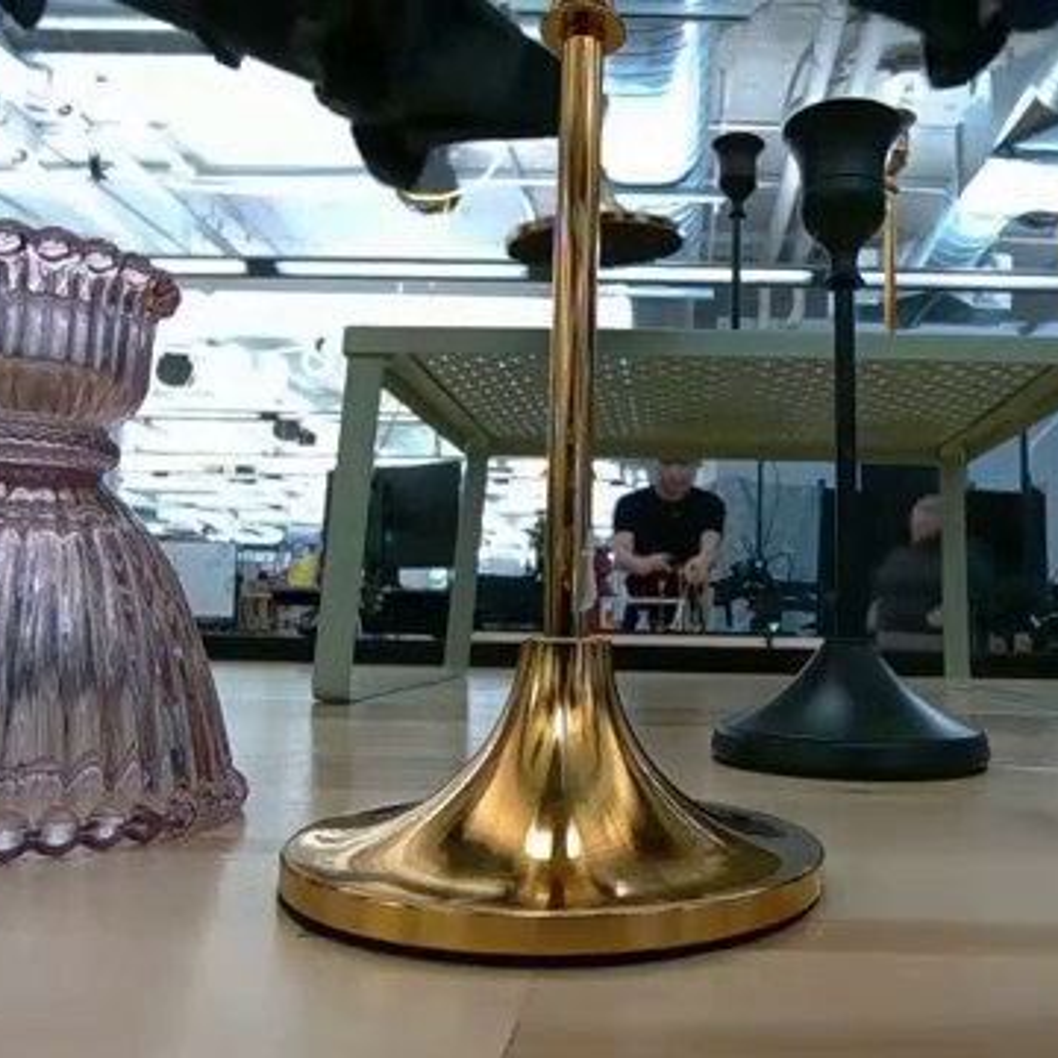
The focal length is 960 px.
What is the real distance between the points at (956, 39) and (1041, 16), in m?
0.031
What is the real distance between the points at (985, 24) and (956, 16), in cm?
5.0
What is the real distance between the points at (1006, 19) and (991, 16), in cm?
1.7
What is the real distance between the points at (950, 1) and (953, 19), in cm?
0.6
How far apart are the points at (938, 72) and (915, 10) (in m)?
0.063
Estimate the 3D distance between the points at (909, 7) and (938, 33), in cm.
2.2
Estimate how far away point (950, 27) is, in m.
0.370
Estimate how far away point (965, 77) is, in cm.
42.8
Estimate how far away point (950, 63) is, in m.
0.412
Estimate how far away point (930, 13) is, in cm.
36.4
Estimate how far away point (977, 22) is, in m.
0.414
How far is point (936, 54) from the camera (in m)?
0.437
